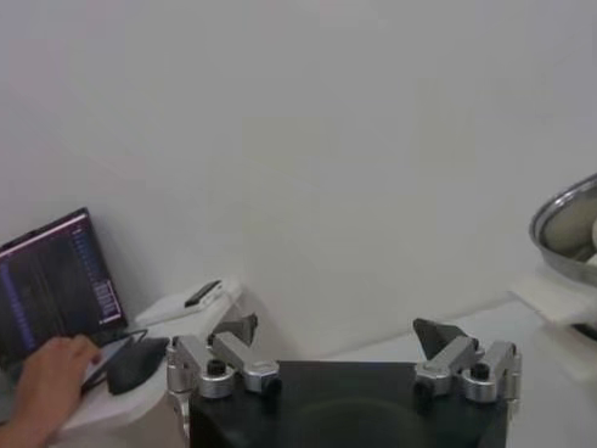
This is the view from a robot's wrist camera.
Operator: Report the depth value at point (226, 37).
Robot: 26.6 in or so.
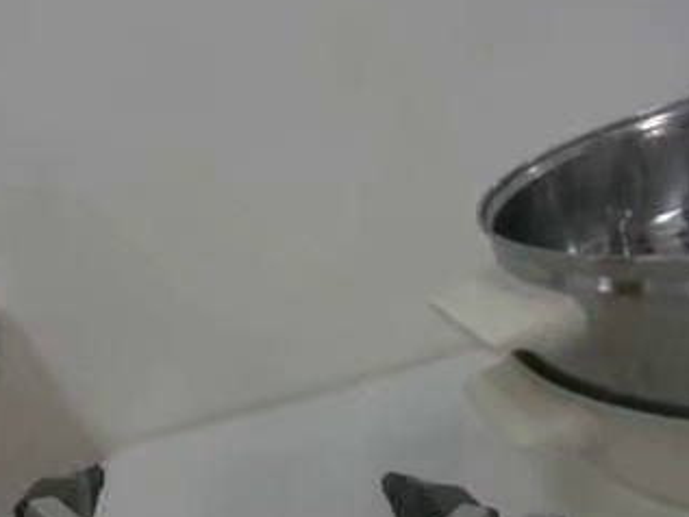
Operator: Report the depth value at point (114, 159).
Robot: 27.2 in or so.
